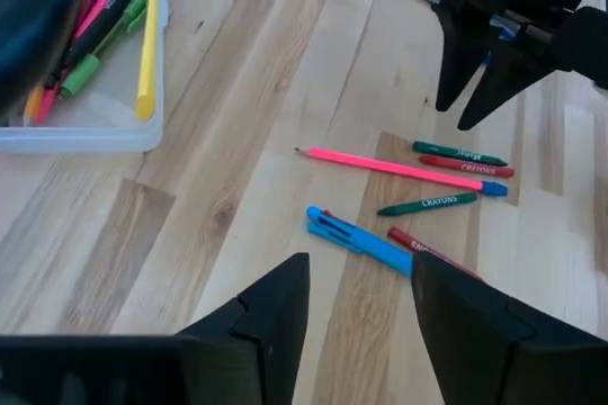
the pink pencil seen at (491, 189) forward distance from tips along the approach axis (m)	0.198
lateral move to align with the red crayon seen at (444, 162) (m)	0.087 to the right
distance, fingertips to the blue pen (m)	0.157
sideways move to the pink pencil seen at (491, 189) (m)	0.126 to the right
the green pencil seen at (444, 201) depth value (m)	0.295
side shift to align with the green pencil seen at (444, 201) (m)	0.082 to the right
the red crayon seen at (444, 162) z distance from camera (m)	0.312
